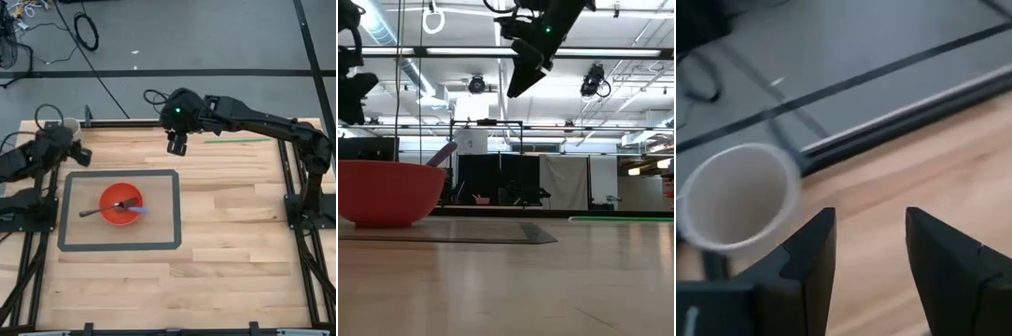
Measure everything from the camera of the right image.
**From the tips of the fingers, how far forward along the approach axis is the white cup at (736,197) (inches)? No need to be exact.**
5 inches or so.

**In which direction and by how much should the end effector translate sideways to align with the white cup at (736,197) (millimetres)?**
Should be 99 millimetres to the left.

